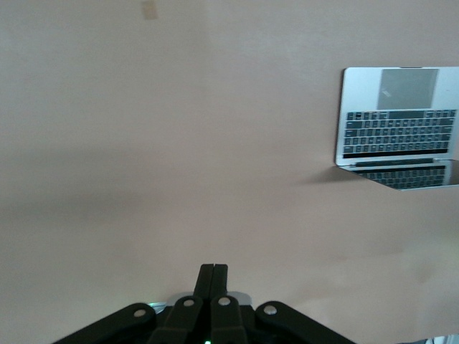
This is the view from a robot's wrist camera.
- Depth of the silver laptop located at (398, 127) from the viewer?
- 62.5cm.
